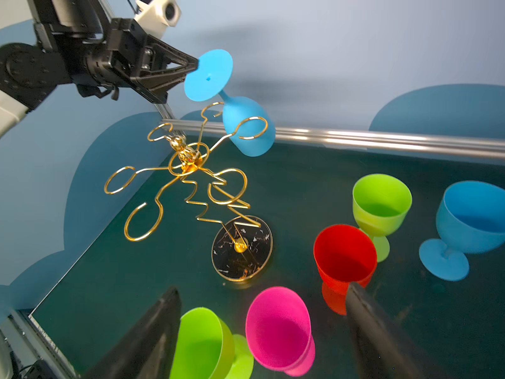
Compared to the green cup @ 381,195, does the blue cup @ 482,215 lie to the left or the right in this wrist-camera image?
A: left B: right

B

Is 400 millimetres forward too short, in the sense that the gripper's fingertips would stop short of the blue cup @ 482,215?
A: No B: Yes

A

